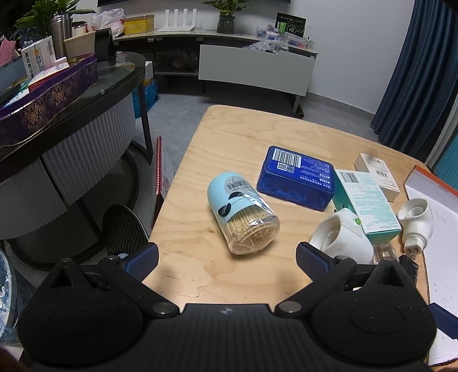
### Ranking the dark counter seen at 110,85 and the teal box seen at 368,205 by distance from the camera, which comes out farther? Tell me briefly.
That would be the dark counter.

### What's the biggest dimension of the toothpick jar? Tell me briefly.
It's 81 millimeters long.

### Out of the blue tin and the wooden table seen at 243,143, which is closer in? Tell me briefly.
The blue tin is closer to the camera.

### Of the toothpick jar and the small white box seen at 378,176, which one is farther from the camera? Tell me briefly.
The small white box is further.

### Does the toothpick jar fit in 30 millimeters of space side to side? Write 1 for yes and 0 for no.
0

